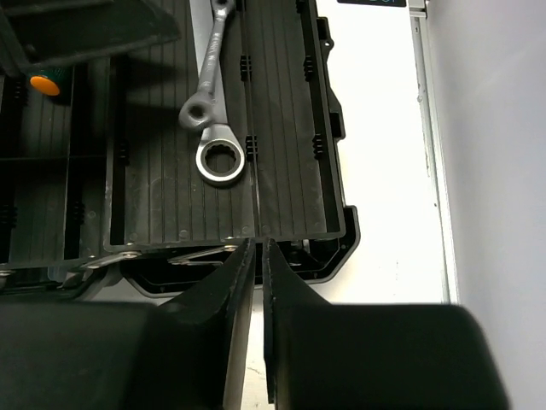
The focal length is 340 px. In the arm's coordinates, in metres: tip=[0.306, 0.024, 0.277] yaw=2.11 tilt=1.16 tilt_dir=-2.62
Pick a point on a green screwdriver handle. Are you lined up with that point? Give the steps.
Green screwdriver handle: pixel (43, 81)
Going straight down, the gripper lands at: (257, 266)
Offset right in the image ≈ -0.185 m
Offset up in the image ≈ 0.153 m
Image right, in the arm's axes = (cos(yaw), sin(yaw)) = (cos(2.11), sin(2.11)) = (-0.513, 0.858)
Image up, in the arm's axes = (-sin(yaw), cos(yaw)) = (-0.858, -0.513)
Move = offset right · image right + offset up · image up = -0.185 · (-0.513, 0.858) + 0.153 · (-0.858, -0.513) = (-0.036, -0.237) m
Goal = tip + move = (0.306, 0.024) + (-0.036, -0.237) = (0.270, -0.213) m
Length of the move = √((-0.036)² + (-0.237)²) = 0.240 m
Lined up (within 0.02 m)? 0.240 ≥ 0.02, so no
